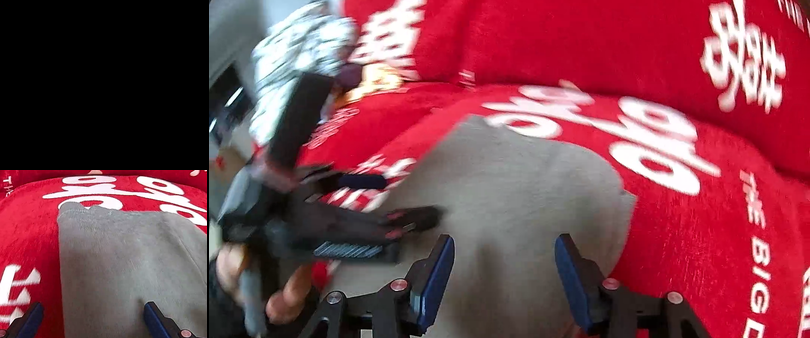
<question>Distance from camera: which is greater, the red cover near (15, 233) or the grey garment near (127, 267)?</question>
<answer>The red cover</answer>
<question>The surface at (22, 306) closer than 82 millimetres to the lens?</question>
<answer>Nope</answer>
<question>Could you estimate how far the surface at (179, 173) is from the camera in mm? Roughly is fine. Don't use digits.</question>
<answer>Three hundred fifty-eight millimetres</answer>
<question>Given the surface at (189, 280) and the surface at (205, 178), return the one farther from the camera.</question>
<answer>The surface at (205, 178)</answer>
